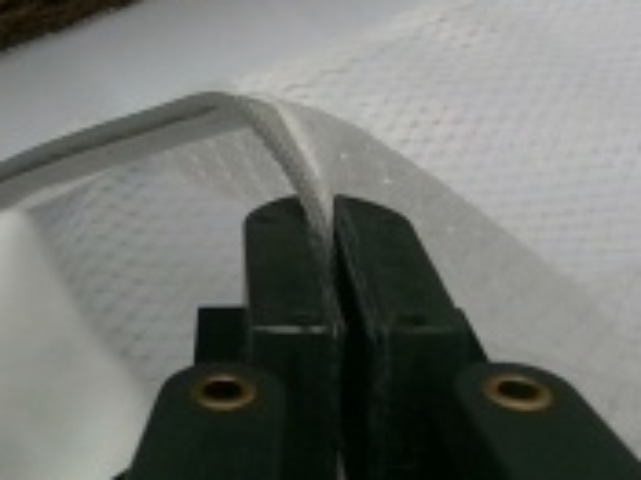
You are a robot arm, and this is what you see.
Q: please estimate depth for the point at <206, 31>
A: ~29.2cm
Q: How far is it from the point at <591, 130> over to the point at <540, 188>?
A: ~3.5cm
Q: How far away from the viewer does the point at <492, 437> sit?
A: ~6.6cm
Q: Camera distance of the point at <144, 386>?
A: ~19.4cm
